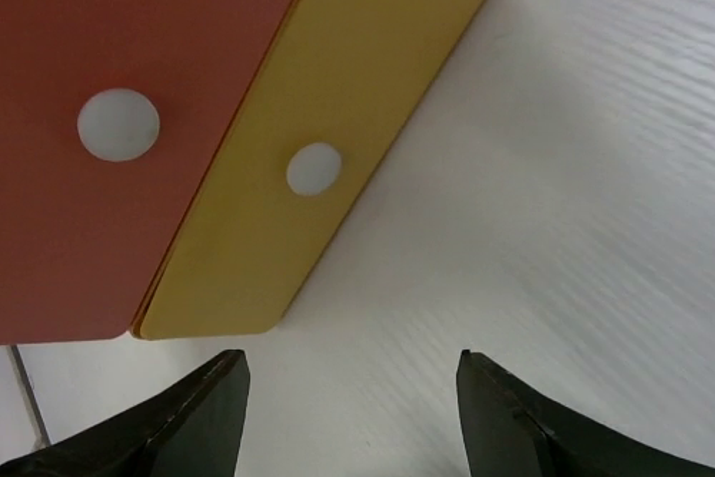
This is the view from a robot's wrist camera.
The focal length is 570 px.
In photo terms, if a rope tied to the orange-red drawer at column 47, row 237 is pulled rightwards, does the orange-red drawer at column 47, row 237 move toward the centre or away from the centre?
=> toward the centre
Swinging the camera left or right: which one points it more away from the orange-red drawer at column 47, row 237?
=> right
